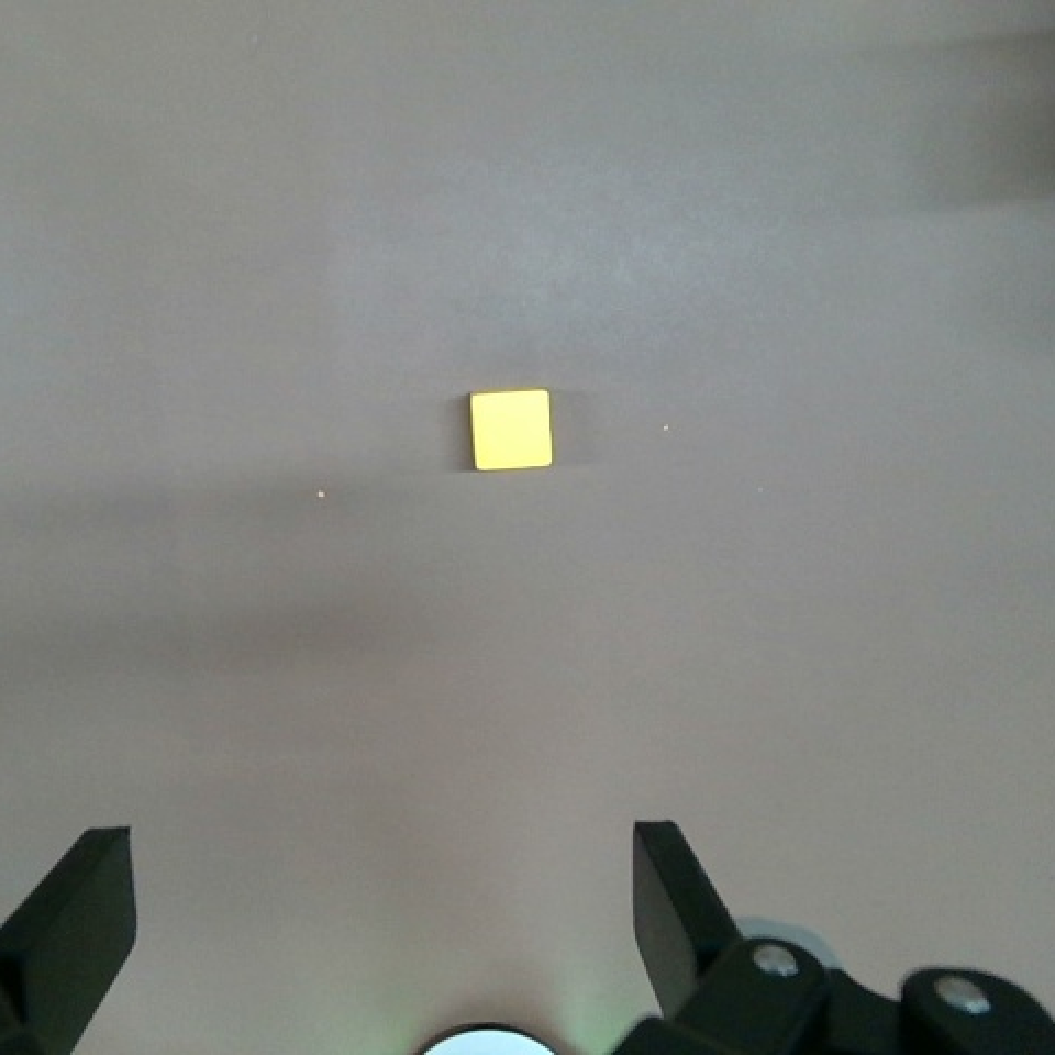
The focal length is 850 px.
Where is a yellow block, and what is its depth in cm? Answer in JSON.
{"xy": [511, 418], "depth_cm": 55.5}
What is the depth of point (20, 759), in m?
0.65
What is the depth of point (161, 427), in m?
0.60
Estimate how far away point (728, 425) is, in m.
0.59
